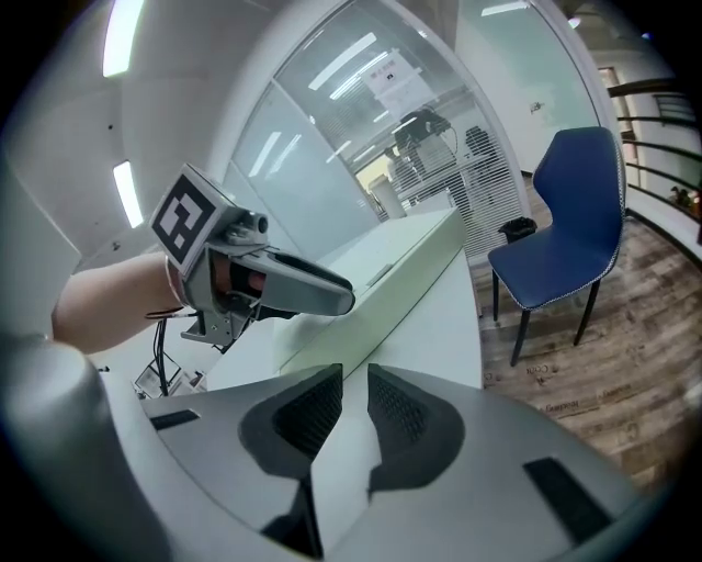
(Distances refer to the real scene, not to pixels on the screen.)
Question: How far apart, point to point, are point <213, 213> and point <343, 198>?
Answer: 1.423 meters.

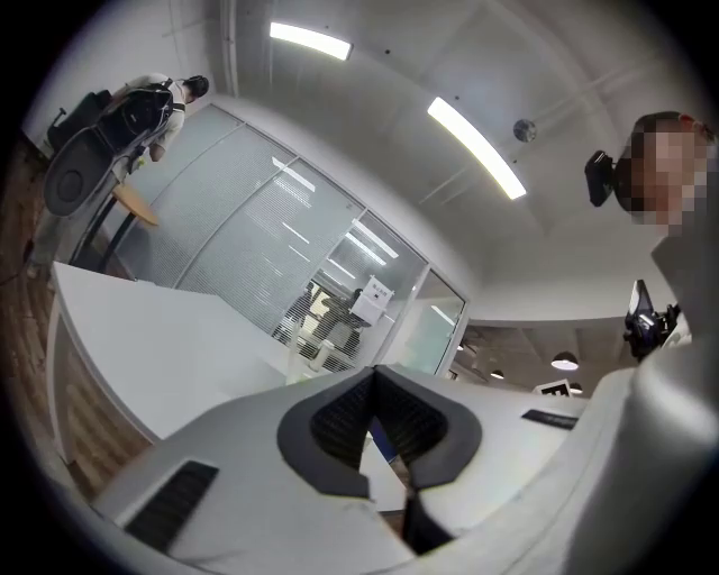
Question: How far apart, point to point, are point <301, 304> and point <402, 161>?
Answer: 2.464 meters.

